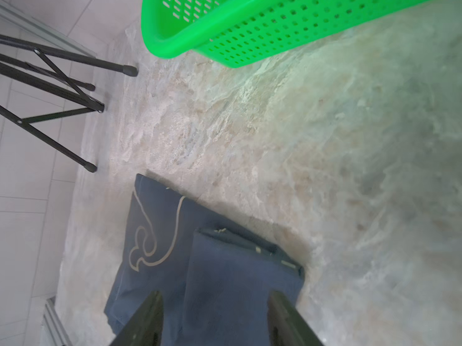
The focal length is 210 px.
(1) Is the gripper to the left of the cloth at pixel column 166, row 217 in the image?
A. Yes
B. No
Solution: B
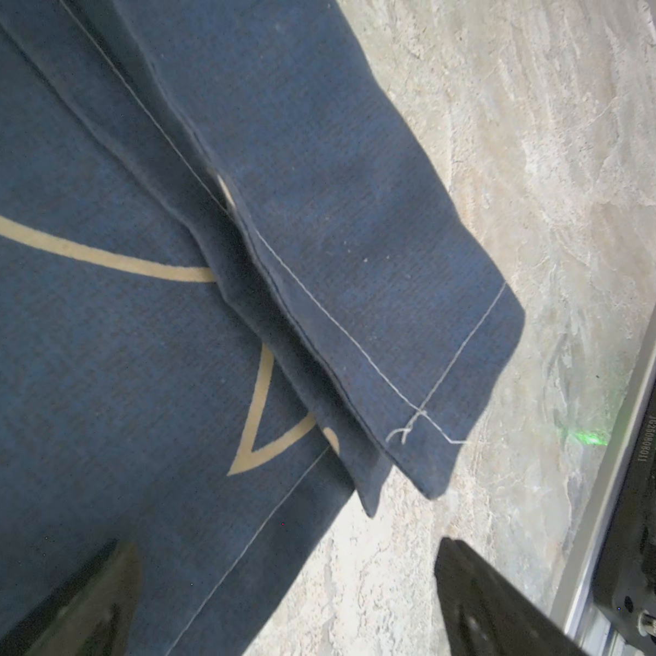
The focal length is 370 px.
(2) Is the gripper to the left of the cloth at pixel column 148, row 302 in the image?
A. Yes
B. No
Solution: B
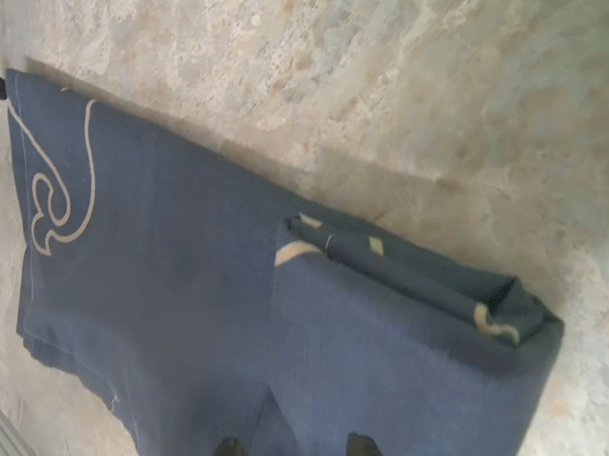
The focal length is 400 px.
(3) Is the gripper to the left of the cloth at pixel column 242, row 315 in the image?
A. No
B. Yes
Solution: A
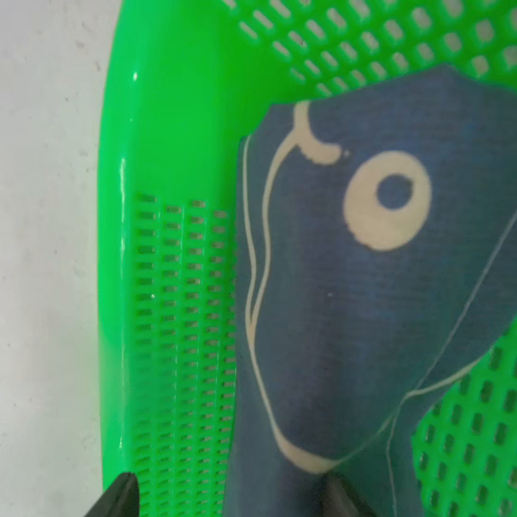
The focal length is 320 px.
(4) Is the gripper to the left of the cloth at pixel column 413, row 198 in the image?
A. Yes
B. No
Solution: A
